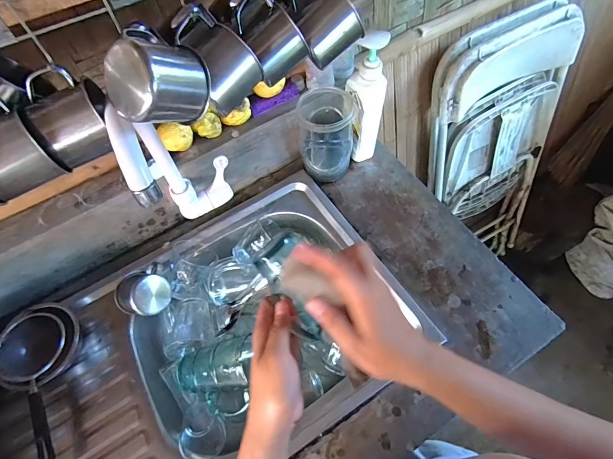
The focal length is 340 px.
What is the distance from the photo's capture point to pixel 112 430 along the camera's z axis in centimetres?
50.1

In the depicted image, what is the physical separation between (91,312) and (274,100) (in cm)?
51.0

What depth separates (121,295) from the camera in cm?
57.2

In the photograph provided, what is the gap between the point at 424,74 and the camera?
0.842 m

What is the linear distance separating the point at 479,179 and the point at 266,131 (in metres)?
0.719

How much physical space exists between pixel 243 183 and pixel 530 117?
83.2 cm

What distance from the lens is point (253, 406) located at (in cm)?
29.6

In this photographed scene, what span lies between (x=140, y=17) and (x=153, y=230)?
348 millimetres

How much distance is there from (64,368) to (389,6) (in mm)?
864

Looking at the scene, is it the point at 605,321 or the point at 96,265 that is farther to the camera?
the point at 605,321

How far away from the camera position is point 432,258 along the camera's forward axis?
0.587 m

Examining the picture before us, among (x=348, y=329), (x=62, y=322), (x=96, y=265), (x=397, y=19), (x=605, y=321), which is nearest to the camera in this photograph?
(x=348, y=329)

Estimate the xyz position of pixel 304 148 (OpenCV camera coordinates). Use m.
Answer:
(-0.003, -0.149, 0.631)

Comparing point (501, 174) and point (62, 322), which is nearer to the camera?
point (62, 322)

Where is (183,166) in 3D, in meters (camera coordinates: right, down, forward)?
(-0.214, -0.110, 0.600)

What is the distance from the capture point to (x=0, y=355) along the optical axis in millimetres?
511

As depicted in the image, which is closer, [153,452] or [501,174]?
[153,452]

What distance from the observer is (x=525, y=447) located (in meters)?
0.299

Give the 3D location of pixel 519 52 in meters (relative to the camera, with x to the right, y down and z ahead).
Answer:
(0.516, -0.430, 0.836)

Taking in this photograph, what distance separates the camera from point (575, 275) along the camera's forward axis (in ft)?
4.701

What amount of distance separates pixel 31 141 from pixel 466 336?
0.578m

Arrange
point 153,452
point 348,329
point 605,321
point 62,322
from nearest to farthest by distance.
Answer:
point 348,329 < point 153,452 < point 62,322 < point 605,321

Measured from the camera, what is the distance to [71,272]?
23.99 inches
